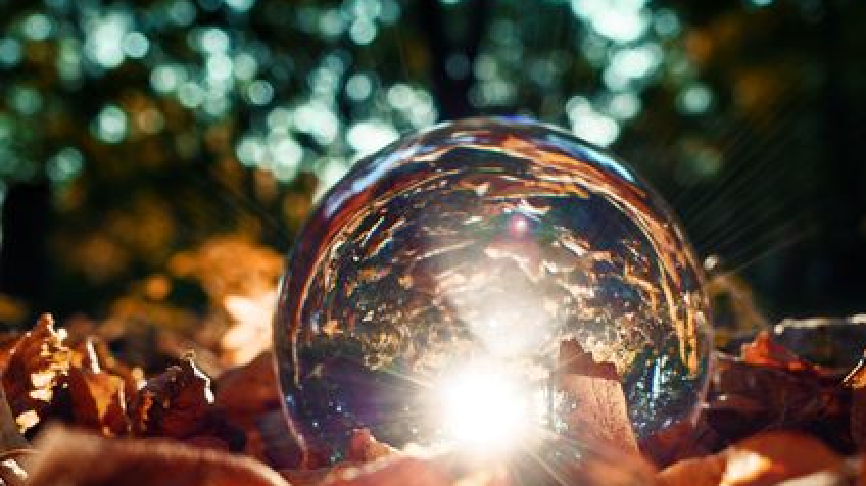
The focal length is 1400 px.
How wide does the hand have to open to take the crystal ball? 8.3 cm.
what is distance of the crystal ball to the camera 27.2 cm.
